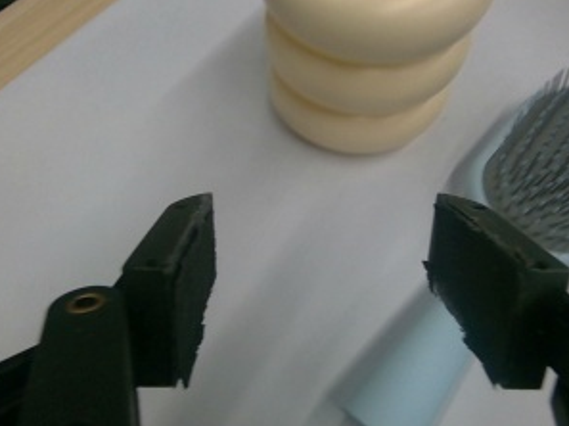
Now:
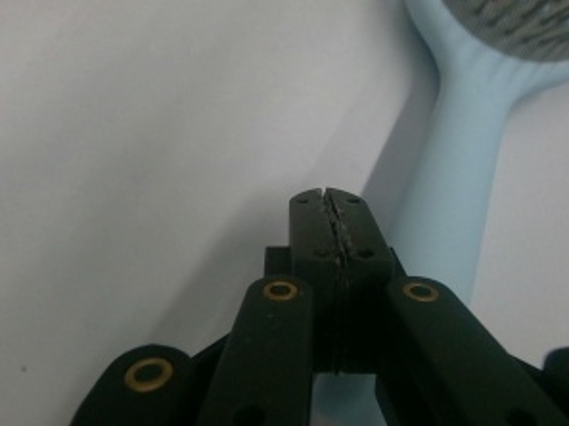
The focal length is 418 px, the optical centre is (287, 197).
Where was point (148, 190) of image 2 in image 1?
[317, 335]
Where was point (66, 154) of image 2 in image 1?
[266, 309]
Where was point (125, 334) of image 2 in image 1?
out of view
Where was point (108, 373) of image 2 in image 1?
on the gripper
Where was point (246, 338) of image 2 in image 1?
on the gripper
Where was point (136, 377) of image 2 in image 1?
on the gripper
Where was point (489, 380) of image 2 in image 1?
on the gripper
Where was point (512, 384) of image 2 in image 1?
on the gripper
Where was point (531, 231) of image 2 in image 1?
out of view
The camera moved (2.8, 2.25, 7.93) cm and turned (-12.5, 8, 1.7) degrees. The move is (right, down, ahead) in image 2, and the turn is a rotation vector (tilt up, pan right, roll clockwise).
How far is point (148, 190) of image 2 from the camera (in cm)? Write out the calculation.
Same point in image 1: (317, 335)
Lens distortion: small
Without the rotation = (317, 335) rotated by (12.5, -8, -1.7) degrees = (261, 239)
Shift in x = 261 - 148 = 113 px
Pixels from centre = 261 - 287 = -26 px
Depth = (focal length * move right - pixels from centre * move ahead) / shift = (418 * 2.8 - (-26) * 7.93) / 113 = (1170.4 - (-206.18)) / 113 = 1376.58 / 113 = 12.2 cm
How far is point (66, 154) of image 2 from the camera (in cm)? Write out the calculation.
Same point in image 1: (266, 309)
Lens distortion: small
Without the rotation = (266, 309) rotated by (12.5, -8, -1.7) degrees = (210, 218)
Shift in x = 210 - 66 = 144 px
Pixels from centre = 210 - 287 = -77 px
Depth = (focal length * move right - pixels from centre * move ahead) / shift = (418 * 2.8 - (-77) * 7.93) / 144 = (1170.4 - (-610.61)) / 144 = 1781.01 / 144 = 12.4 cm
